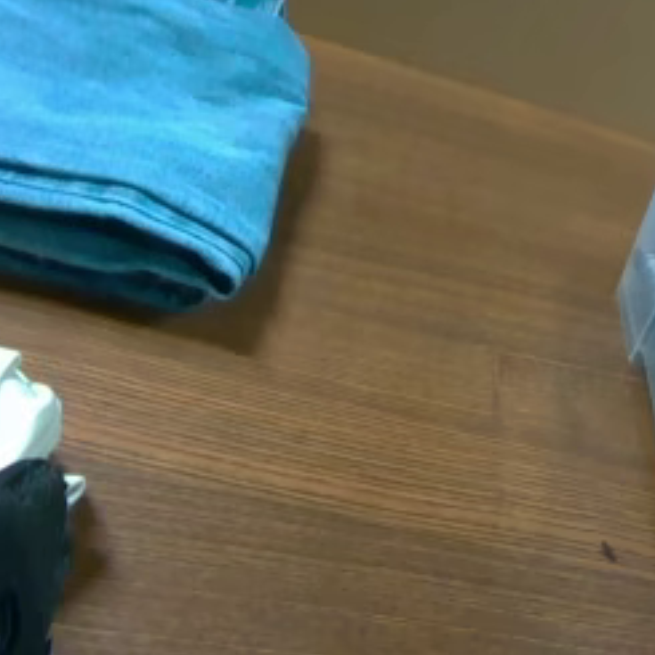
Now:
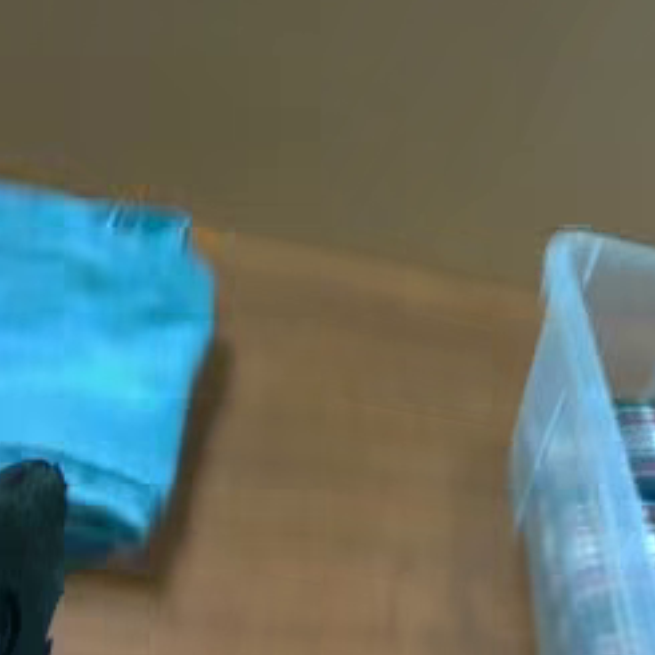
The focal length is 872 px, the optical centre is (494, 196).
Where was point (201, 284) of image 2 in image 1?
[297, 59]
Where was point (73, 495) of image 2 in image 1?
[165, 232]
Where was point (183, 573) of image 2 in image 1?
[274, 340]
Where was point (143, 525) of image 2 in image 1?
[237, 276]
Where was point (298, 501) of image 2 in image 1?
[394, 291]
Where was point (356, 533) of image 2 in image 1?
[457, 330]
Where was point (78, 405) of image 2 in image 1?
[170, 151]
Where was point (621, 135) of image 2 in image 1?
out of view
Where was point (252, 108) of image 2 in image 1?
out of view
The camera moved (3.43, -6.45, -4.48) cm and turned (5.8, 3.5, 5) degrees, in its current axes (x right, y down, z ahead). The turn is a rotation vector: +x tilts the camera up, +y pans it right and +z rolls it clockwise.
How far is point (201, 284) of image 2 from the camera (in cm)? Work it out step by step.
Match in image 1: (297, 59)
Lens distortion: small
Corrected for the turn = (297, 59) rotated by (-5.8, -3.5, -5) degrees = (235, 167)
Shift in y = 167 - 284 = -117 px
Pixels from centre = 167 - 196 = -29 px
Depth = (focal length * move down - pixels from centre * move ahead) / shift = (872 * (-6.45) - (-29) * (-4.48)) / (-117) = (-5624.4 - 129.92) / (-117) = -5754.32 / (-117) = 49.2 cm
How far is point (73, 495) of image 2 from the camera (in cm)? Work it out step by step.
Match in image 1: (165, 232)
Lens distortion: small
Corrected for the turn = (165, 232) rotated by (-5.8, -3.5, -5) degrees = (107, 355)
Shift in y = 355 - 495 = -140 px
Pixels from centre = 355 - 196 = 159 px
Depth = (focal length * move down - pixels from centre * move ahead) / shift = (872 * (-6.45) - 159 * (-4.48)) / (-140) = (-5624.4 - (-712.32)) / (-140) = -4912.08 / (-140) = 35.1 cm
